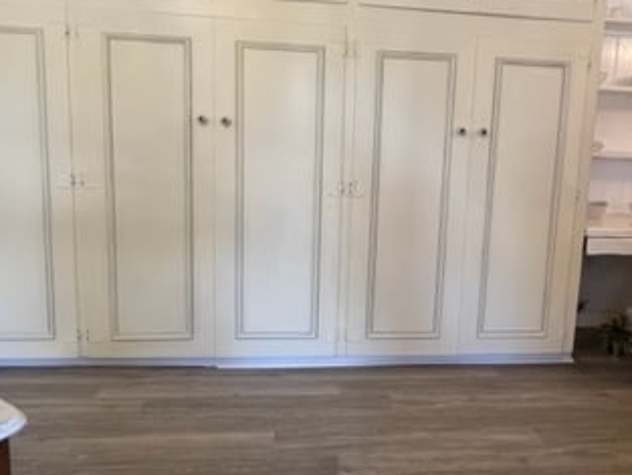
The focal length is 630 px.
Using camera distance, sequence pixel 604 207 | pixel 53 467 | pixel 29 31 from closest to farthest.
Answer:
1. pixel 53 467
2. pixel 29 31
3. pixel 604 207

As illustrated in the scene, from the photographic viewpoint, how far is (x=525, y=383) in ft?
9.86

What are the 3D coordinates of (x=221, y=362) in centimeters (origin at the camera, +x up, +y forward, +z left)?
(-61, 321, 44)

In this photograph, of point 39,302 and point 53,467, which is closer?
point 53,467

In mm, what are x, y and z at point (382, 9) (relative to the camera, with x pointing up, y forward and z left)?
(1049, 2841, -316)

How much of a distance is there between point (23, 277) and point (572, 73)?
2746mm

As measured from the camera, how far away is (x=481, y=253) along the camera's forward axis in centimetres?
308

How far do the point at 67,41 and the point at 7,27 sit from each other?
0.25 metres

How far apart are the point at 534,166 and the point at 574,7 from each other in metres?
0.78

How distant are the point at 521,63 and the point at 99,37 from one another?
1.91 meters

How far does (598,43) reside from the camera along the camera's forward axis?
2877mm

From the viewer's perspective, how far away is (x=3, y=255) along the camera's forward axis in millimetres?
3066

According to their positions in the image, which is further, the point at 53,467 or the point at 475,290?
the point at 475,290

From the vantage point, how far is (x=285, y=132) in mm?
2950

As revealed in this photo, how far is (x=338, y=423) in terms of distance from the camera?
265cm

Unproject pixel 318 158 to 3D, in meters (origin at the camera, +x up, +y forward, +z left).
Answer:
(0.37, 2.98, -0.02)

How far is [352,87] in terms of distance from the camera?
291 cm

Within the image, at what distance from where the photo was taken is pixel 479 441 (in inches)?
97.6

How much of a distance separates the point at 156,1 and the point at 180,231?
1028 millimetres

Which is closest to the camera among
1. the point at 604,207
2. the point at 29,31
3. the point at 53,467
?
the point at 53,467

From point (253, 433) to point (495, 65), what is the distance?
6.42 ft

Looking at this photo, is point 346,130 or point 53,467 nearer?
point 53,467

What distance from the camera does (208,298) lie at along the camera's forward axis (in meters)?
3.12
